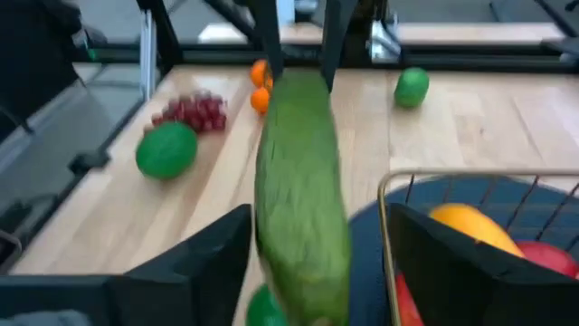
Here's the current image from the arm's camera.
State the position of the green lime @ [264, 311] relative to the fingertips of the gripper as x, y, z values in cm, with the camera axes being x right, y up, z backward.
[-3.1, -9.5, -11.5]
